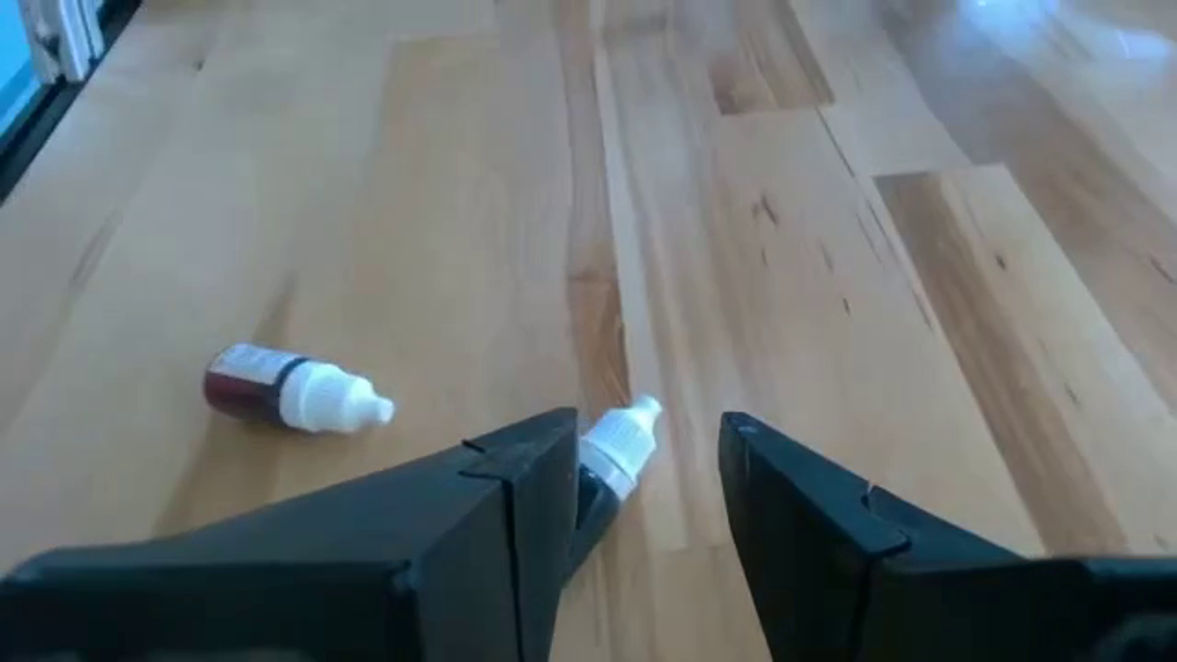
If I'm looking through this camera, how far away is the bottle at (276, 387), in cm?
15 centimeters
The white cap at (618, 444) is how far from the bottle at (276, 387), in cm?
9 centimeters
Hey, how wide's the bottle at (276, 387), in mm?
18 millimeters
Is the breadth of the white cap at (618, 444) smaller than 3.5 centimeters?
Yes
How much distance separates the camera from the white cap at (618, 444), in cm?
14 centimeters
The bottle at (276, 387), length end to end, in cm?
5 centimeters
